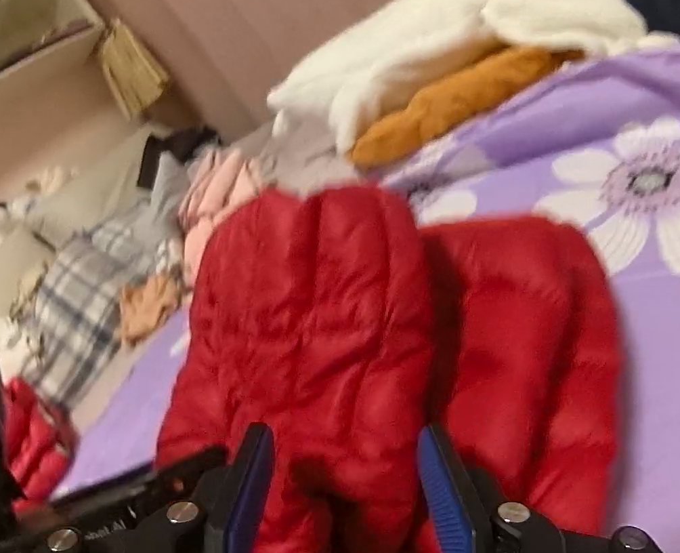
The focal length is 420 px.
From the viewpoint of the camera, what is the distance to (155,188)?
68.7 centimetres

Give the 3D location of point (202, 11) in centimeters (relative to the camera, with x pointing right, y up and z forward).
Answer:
(-42.9, 85.9, 110.8)

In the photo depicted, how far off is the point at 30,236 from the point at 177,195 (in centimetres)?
69.3

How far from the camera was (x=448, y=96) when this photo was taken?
1.376ft

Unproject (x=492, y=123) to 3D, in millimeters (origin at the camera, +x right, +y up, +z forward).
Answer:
(153, 160, 393)

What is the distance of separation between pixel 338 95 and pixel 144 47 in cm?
118.9

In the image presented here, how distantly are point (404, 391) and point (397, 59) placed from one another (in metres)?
0.427

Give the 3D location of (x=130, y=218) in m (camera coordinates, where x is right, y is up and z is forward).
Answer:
(-0.529, 0.159, 0.977)

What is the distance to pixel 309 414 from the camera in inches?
5.17

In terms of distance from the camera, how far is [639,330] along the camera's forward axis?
177mm

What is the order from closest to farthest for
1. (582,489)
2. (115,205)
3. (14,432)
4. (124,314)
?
(582,489), (14,432), (124,314), (115,205)

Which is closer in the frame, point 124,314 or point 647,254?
point 647,254

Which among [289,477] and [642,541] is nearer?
[642,541]

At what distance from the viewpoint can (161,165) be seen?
0.713 metres

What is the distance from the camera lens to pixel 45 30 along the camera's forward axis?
3.614 feet

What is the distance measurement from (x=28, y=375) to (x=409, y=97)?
0.812 metres

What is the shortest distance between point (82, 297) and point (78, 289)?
0.025m

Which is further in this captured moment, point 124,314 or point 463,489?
point 124,314

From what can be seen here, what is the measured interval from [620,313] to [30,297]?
1.048 meters

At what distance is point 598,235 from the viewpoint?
247 millimetres

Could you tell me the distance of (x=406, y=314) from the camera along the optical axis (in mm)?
136

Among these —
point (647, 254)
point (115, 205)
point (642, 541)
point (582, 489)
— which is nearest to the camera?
point (642, 541)

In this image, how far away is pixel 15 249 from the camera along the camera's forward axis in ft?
3.110
